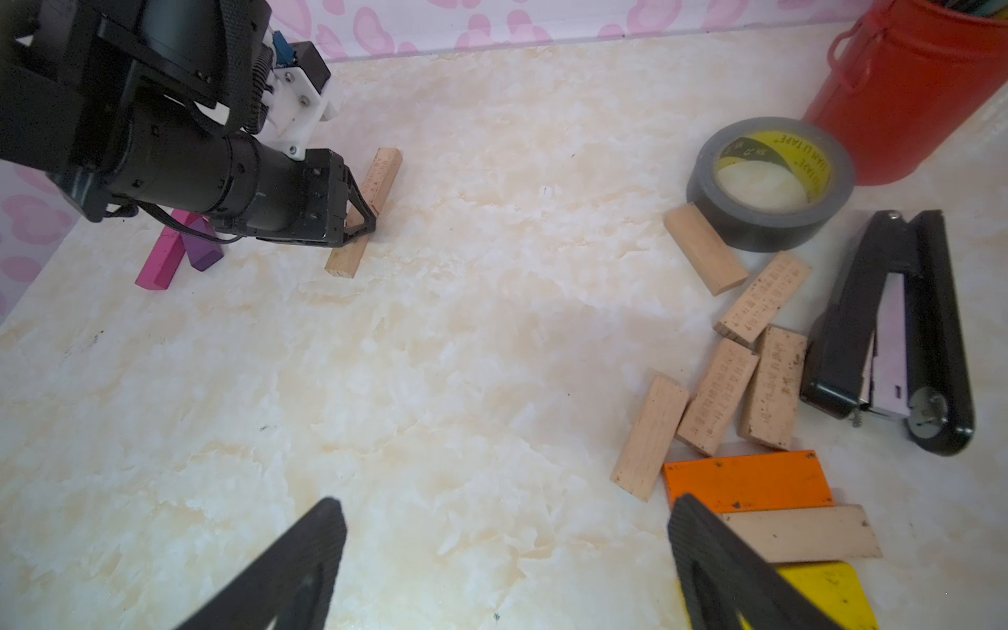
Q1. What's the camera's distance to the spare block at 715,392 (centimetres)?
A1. 24.2

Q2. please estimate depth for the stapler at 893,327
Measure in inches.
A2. 8.9

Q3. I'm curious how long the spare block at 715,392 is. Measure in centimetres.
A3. 7.6

